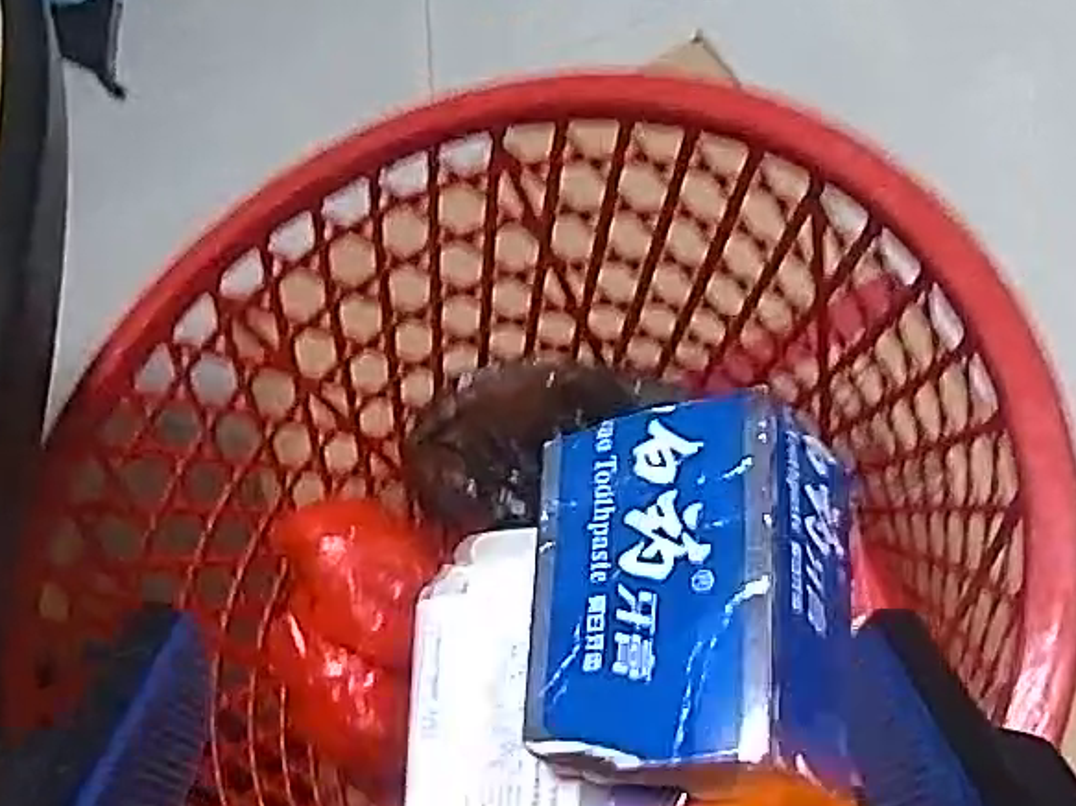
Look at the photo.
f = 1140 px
With the white leaflet as the reference, is the blue toothpaste box at [681, 580] to its left or right in the image?
right
To get the white leaflet to the blue toothpaste box at [681, 580], which way does it have to go in the frame: down or up?
up
So the gripper opens to 6 centimeters. Is the blue toothpaste box at [681, 580] narrow enough for it?
no
